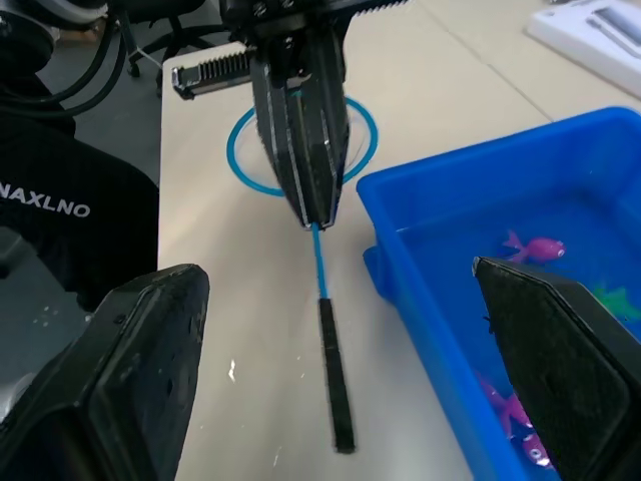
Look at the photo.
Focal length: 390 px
the surface at column 380, row 337 to the surface at column 430, row 245 dist ... 76 millimeters
depth at the surface at column 625, row 33 ... 406 millimeters
depth at the surface at column 318, row 30 ... 152 millimeters
estimated 3D distance, the surface at column 586, row 346 to the surface at column 625, row 33 ... 499 millimeters
lens-to-surface at column 601, row 327 distance ... 61 millimeters
